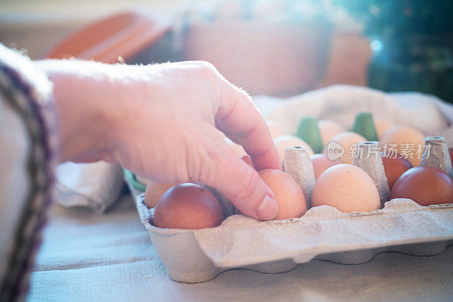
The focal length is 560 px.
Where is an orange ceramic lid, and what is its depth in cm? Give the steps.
Location: (111, 38)
Endpoints: (45, 54), (169, 23)
Apparent size = √((169 − 45)² + (54 − 23)²) = 128 px
Actual size ≈ 18.9 cm
Distance from the camera = focal length × actual size / apparent size = 560 × 18.9 / 128 = 82.7 cm
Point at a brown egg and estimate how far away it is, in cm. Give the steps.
Location: (187, 208)
Endpoints: (154, 209), (221, 208)
Apparent size = √((221 − 154)² + (209 − 208)²) = 67 px
Actual size ≈ 4.5 cm
Distance from the camera = focal length × actual size / apparent size = 560 × 4.5 / 67 = 37.6 cm
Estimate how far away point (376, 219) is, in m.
0.384
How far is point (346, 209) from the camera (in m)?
0.394
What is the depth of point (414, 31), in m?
0.610
